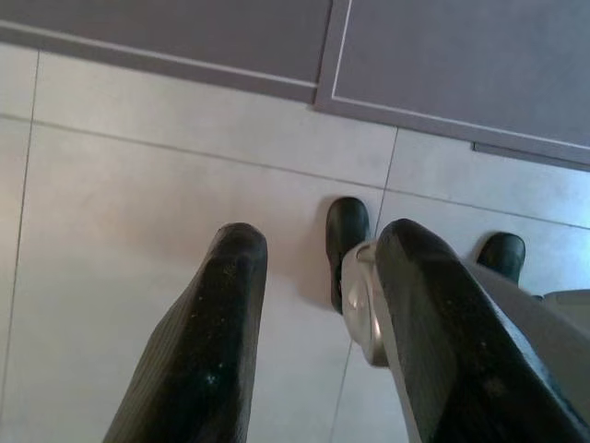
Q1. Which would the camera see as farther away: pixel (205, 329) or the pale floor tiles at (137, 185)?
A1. pale floor tiles at (137, 185)

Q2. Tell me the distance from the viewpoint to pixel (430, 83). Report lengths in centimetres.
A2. 58.1

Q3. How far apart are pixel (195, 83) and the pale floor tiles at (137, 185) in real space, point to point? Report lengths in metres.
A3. 0.186

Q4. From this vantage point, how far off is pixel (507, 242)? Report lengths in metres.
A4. 0.610

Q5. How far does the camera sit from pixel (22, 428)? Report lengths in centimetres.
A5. 65.4

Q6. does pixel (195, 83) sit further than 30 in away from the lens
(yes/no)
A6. no

